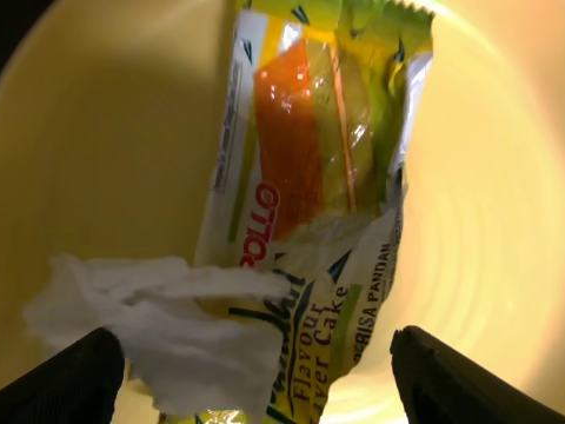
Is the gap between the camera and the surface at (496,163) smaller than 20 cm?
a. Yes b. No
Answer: a.
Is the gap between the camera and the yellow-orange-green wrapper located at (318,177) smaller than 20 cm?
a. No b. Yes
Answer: b.
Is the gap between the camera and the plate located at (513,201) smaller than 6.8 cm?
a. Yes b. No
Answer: b.
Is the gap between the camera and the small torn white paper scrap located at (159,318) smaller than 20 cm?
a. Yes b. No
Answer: a.
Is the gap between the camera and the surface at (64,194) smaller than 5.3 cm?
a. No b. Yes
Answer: a.
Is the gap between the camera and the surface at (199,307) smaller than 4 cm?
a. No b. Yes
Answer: a.
